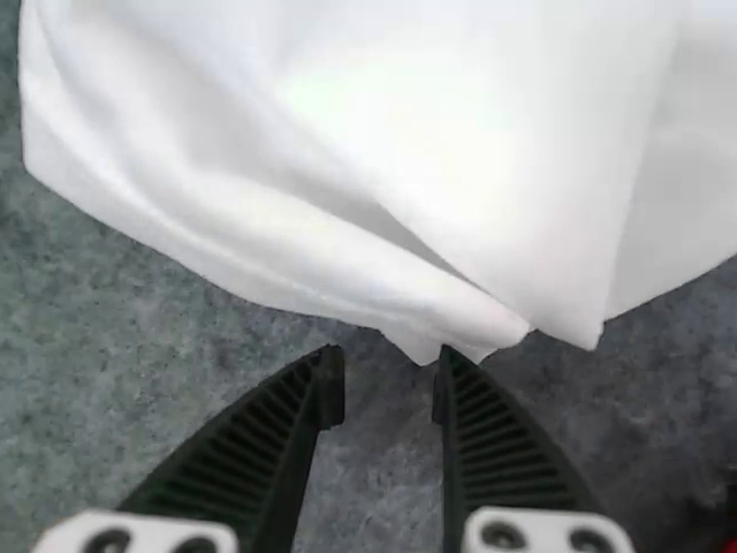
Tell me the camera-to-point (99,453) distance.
134 mm
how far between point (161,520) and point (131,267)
66 mm
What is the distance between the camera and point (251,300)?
125 mm
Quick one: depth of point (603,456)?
152 mm
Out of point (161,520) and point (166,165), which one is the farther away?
point (166,165)
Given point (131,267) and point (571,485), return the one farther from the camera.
point (131,267)
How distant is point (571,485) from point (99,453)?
115 mm
